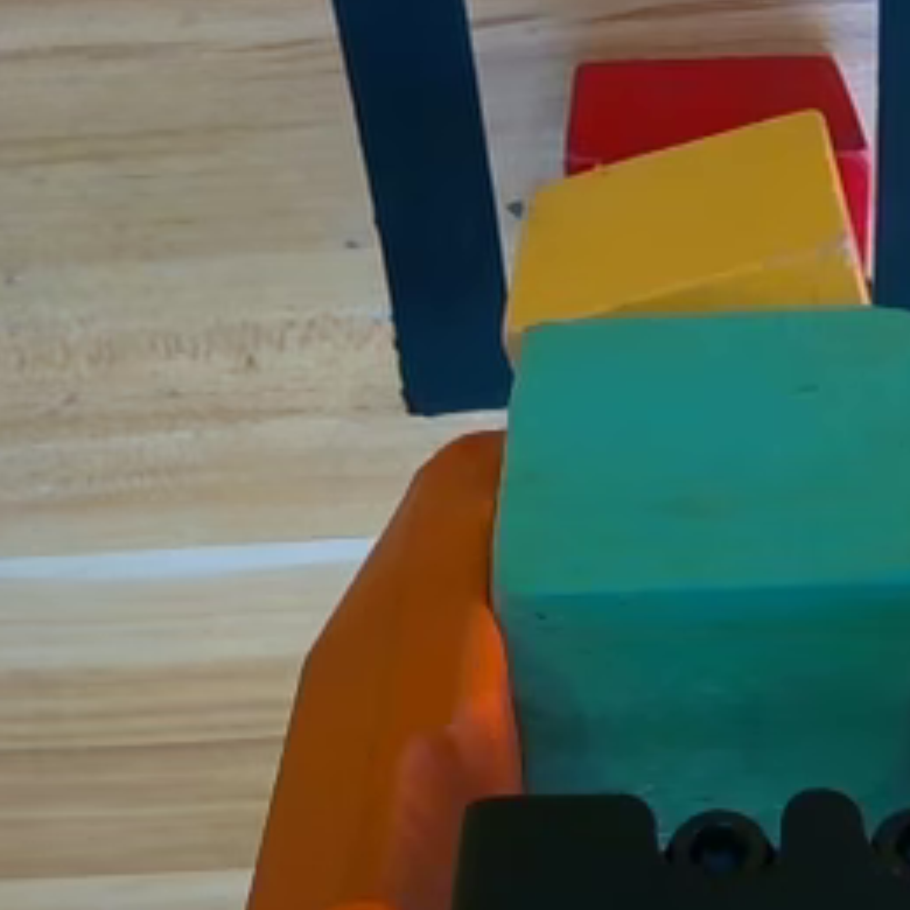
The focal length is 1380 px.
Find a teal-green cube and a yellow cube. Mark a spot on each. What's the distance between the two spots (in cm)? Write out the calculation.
Teal-green cube: pixel (743, 544), depth ≈ 11.0 cm
Yellow cube: pixel (722, 222), depth ≈ 15.3 cm
Difference in the image plane ≈ 3.1 cm
Depth difference = 15.3 − 11.0 = 4.3 cm
Total distance = √(difference in the image plane² + depth difference²) = √(3.1² + 4.3²) = 5.3 cm
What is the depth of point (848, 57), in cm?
21.1
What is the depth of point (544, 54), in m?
0.21
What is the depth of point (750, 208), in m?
0.15
